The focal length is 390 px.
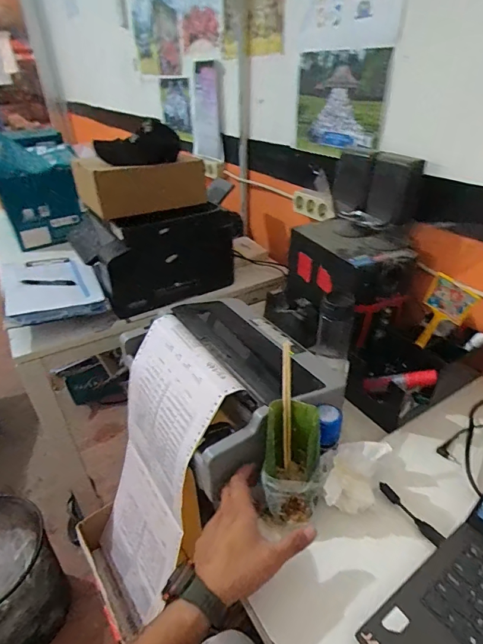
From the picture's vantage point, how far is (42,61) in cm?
228.4

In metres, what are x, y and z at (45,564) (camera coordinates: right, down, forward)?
(-0.498, 0.615, 1.002)

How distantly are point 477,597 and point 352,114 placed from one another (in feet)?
2.800

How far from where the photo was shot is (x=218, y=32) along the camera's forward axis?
1.111m

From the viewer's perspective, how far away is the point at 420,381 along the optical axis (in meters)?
0.685

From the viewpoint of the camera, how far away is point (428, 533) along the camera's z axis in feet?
1.692

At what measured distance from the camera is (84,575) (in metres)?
1.244

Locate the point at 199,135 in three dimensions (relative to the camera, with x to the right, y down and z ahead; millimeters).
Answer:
(-149, -656, 1387)

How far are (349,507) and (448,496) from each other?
0.474 ft

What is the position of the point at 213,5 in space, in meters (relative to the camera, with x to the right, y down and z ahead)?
(-0.078, -0.901, 1.121)

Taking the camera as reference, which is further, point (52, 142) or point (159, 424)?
point (52, 142)

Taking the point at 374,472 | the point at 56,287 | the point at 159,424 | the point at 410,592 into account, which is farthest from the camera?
the point at 56,287

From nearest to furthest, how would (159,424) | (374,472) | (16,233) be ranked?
(374,472) < (159,424) < (16,233)

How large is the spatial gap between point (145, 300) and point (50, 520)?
2.672ft

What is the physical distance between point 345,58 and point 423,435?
2.448 feet

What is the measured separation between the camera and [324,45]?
84.6 centimetres

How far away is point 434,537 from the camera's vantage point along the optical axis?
1.677 feet

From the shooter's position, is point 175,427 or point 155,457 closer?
point 175,427

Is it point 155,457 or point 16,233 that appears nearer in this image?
point 155,457

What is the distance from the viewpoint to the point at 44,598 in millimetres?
1007

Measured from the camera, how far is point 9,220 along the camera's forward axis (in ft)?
4.027

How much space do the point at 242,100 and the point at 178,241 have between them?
50.2cm

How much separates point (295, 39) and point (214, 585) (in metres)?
1.051
